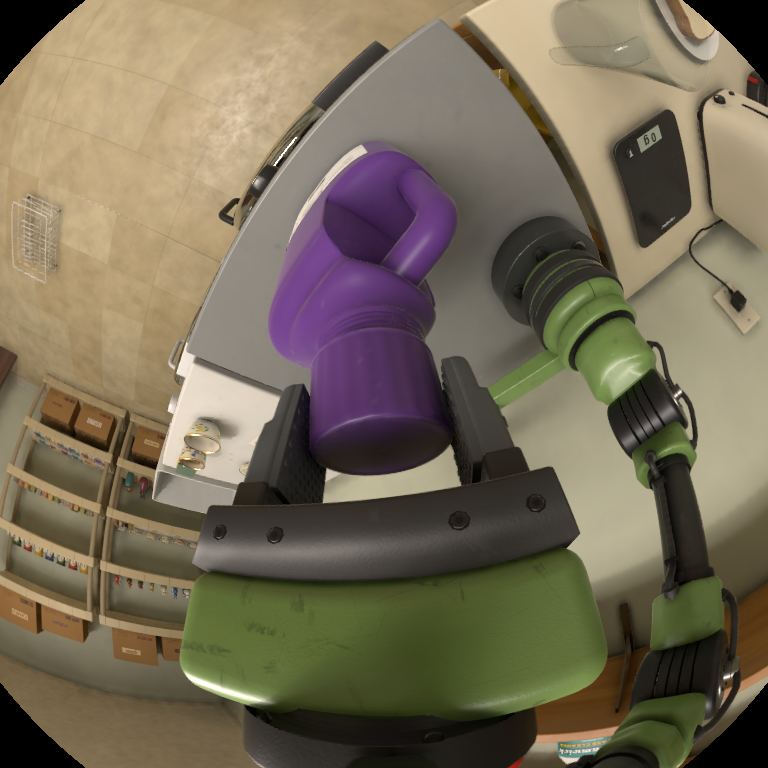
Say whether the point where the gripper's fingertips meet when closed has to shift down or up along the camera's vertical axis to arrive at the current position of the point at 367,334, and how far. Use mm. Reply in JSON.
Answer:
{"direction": "up", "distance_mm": 28}

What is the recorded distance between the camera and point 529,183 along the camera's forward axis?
281 mm

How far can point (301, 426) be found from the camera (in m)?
0.11

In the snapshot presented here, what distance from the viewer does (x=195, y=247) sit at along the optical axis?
3.330 feet

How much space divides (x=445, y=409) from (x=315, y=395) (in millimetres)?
50

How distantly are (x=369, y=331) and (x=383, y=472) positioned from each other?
0.212 feet

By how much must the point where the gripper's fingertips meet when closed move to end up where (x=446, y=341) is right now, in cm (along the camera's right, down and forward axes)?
(11.1, -8.3, 37.1)

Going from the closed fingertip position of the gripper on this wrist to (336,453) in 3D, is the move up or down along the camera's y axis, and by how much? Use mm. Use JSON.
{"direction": "down", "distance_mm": 18}

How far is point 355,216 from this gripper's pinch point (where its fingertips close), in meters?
0.14

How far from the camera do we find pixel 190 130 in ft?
2.02

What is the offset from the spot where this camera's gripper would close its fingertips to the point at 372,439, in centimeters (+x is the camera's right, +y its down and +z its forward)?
(-0.2, 1.1, -2.8)

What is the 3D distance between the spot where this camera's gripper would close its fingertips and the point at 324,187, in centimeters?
19.6

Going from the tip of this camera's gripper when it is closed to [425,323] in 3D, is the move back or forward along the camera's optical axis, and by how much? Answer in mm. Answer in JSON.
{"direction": "forward", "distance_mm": 19}

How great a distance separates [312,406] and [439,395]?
0.05m

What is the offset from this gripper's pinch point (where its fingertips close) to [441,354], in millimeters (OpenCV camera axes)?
(107, -63, 396)

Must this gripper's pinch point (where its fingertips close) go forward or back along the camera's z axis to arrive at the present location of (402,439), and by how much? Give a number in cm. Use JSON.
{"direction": "back", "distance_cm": 2.6}

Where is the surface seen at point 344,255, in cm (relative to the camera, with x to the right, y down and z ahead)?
(-1.9, -6.3, 13.3)

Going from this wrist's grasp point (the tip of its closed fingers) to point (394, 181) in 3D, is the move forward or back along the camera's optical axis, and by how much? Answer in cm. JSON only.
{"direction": "forward", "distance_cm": 4.9}

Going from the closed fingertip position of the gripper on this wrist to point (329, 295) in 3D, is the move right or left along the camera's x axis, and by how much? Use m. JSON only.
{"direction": "left", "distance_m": 0.024}

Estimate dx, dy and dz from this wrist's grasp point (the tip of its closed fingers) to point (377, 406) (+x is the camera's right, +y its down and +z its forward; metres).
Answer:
(0.000, -0.002, -0.039)
